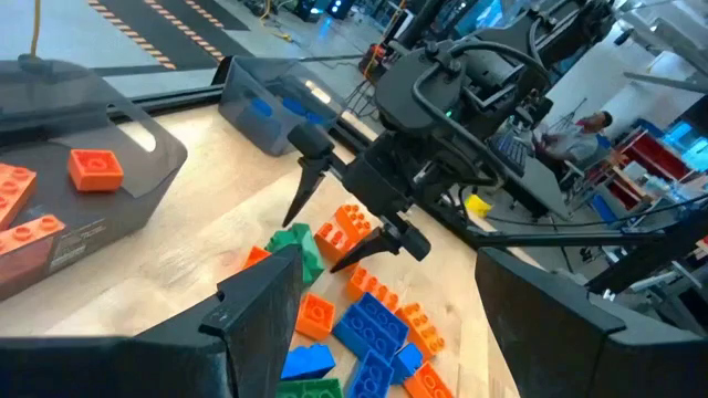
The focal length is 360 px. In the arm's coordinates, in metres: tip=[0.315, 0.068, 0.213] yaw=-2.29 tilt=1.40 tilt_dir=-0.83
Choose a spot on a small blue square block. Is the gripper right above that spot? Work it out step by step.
Small blue square block: at (357, 331)
Going straight down, the gripper lands: below the image
Error right in the image: about 0.112 m
Error up in the image: about 0.156 m
Image right, in the arm's axes = (cos(yaw), sin(yaw)) = (cos(-2.29), sin(-2.29)) = (-0.659, -0.752)
Image up, in the arm's axes = (-sin(yaw), cos(yaw)) = (0.752, -0.659)
Move = error right * image right + error up * image up = 0.112 * (-0.659, -0.752) + 0.156 * (0.752, -0.659) = (0.044, -0.187) m
Goal = tip + move = (0.315, 0.068) + (0.044, -0.187) = (0.359, -0.119) m
Distance to move = sqrt(0.044^2 + (-0.187)^2) = 0.192 m
Lined up (within 0.02 m)? 0.192 >= 0.02, so no
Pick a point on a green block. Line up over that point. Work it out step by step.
Green block: at (299, 236)
Going straight down, the gripper lands: below the image
Error right in the image: about 0.022 m
Error up in the image: about 0.219 m
Image right, in the arm's axes = (cos(yaw), sin(yaw)) = (cos(-2.29), sin(-2.29)) = (-0.659, -0.752)
Image up, in the arm's axes = (-sin(yaw), cos(yaw)) = (0.752, -0.659)
Move = error right * image right + error up * image up = 0.022 * (-0.659, -0.752) + 0.219 * (0.752, -0.659) = (0.150, -0.161) m
Goal = tip + move = (0.315, 0.068) + (0.150, -0.161) = (0.465, -0.093) m
Distance to move = sqrt(0.150^2 + (-0.161)^2) = 0.220 m
Lined up before the move (within 0.02 m)? 0.220 >= 0.02, so no
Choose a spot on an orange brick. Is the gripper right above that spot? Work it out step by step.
Orange brick: at (315, 314)
Going straight down, the gripper lands: below the image
Error right in the image: about 0.066 m
Error up in the image: about 0.156 m
Image right, in the arm's axes = (cos(yaw), sin(yaw)) = (cos(-2.29), sin(-2.29)) = (-0.659, -0.752)
Image up, in the arm's axes = (-sin(yaw), cos(yaw)) = (0.752, -0.659)
Move = error right * image right + error up * image up = 0.066 * (-0.659, -0.752) + 0.156 * (0.752, -0.659) = (0.074, -0.152) m
Goal = tip + move = (0.315, 0.068) + (0.074, -0.152) = (0.389, -0.084) m
Distance to move = sqrt(0.074^2 + (-0.152)^2) = 0.169 m
Lined up (within 0.02 m)? 0.169 >= 0.02, so no
